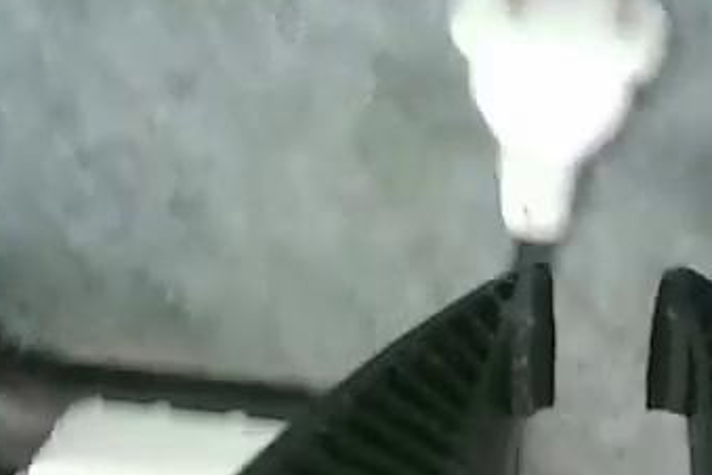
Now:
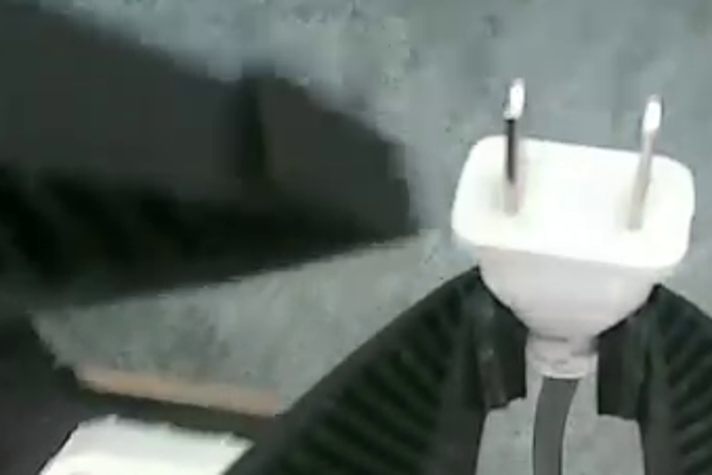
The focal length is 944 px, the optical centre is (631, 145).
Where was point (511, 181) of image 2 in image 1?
moved
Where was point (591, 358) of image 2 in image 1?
moved
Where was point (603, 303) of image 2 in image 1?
moved
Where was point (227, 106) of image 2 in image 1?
on the gripper
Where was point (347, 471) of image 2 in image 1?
on the gripper
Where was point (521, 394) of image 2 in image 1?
on the gripper
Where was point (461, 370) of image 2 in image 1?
on the gripper
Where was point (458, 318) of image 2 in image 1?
on the gripper
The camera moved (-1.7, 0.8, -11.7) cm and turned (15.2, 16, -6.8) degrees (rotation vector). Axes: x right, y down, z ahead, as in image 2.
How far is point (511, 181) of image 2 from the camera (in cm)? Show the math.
Match in image 1: it moved, so can't triangulate
Depth by eye ≈ 11.2 cm
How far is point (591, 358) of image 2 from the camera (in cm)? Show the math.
Match in image 1: it moved, so can't triangulate
Depth by eye ≈ 13.0 cm
